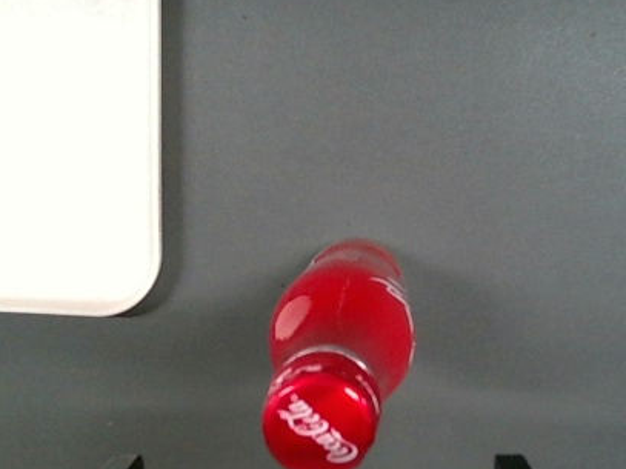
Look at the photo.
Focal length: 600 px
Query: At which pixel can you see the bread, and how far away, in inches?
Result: not in this picture
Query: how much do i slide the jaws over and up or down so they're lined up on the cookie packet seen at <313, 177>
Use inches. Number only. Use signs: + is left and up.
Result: not in frame
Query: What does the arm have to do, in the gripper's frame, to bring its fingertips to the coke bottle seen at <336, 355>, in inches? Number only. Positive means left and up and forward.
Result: (-0.2, 1.2, -0.2)
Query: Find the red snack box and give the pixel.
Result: not in the image
